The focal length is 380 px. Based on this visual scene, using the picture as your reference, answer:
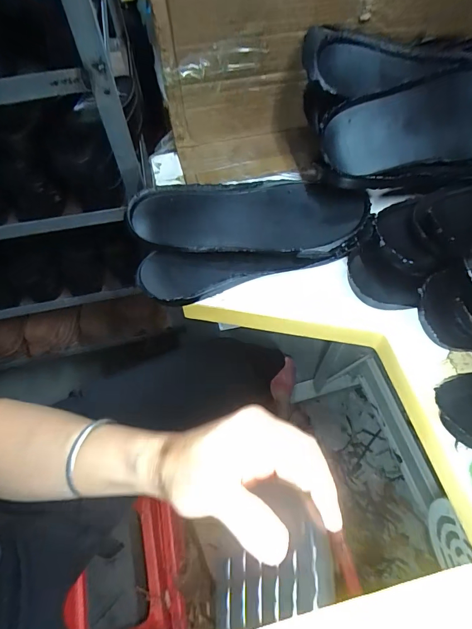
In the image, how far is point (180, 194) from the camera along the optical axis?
0.474 metres

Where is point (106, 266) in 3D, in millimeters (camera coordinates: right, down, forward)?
(-278, -106, 832)

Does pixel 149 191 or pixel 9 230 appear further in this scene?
pixel 9 230

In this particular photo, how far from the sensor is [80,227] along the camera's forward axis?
728 mm

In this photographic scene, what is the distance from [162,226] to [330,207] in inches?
8.18

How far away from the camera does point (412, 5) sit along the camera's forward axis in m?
0.488

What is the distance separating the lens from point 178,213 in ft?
1.496

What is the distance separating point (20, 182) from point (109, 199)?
0.136 metres

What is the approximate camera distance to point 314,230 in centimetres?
45.6

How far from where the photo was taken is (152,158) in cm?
55.6

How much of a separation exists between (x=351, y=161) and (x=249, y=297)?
0.674 feet

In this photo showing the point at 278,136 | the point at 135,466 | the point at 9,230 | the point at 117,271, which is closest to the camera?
the point at 135,466

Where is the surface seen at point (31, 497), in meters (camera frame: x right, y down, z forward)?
(-0.170, 0.152, 0.332)

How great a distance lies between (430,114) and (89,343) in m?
0.995

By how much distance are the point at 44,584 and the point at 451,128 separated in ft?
2.248

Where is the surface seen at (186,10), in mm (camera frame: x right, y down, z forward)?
(-62, -387, 472)

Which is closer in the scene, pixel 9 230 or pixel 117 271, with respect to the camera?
pixel 9 230

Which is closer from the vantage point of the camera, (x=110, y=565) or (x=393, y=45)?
(x=393, y=45)

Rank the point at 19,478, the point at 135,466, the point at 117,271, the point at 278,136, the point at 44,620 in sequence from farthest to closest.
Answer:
the point at 117,271
the point at 278,136
the point at 44,620
the point at 19,478
the point at 135,466

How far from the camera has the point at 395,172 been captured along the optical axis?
45.0 cm

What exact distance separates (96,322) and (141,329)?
12.3 cm

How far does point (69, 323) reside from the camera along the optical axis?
3.450ft

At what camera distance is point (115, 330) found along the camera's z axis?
110.2 centimetres
